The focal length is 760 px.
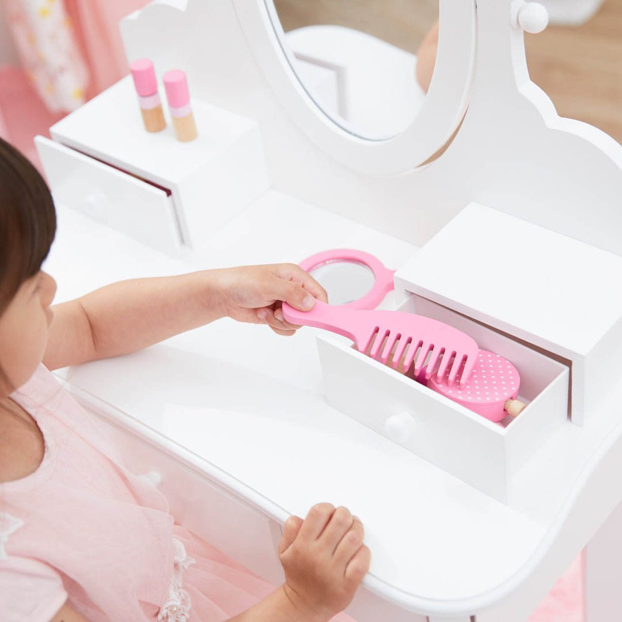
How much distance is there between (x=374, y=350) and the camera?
2.19 feet

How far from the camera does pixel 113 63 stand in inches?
60.2

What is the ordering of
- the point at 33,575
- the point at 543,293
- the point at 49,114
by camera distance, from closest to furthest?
1. the point at 33,575
2. the point at 543,293
3. the point at 49,114

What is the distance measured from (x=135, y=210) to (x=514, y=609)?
1.99ft

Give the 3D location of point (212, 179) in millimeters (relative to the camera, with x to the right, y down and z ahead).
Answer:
(-118, -157, 911)

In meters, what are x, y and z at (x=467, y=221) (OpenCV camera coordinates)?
(0.16, -0.09, 0.76)

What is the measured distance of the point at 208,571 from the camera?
800mm

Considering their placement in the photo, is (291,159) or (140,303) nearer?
(140,303)

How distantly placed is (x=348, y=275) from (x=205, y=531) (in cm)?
32

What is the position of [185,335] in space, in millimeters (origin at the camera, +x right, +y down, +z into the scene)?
(-137, 27, 828)

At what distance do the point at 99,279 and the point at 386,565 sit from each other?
497mm

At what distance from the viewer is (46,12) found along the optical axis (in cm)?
143

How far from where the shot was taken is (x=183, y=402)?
2.48ft

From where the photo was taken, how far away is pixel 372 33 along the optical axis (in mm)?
784

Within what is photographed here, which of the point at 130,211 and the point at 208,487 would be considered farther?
the point at 130,211

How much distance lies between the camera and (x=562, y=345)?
619 millimetres

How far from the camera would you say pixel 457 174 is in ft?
2.55

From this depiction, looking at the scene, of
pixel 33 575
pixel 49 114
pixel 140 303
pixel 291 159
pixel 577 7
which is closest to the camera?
pixel 33 575

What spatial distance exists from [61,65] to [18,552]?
47.8 inches

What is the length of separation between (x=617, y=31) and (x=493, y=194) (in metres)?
0.78

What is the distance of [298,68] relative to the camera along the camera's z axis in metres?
0.84

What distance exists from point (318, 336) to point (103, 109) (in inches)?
20.5

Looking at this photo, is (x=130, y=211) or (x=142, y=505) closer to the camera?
(x=142, y=505)
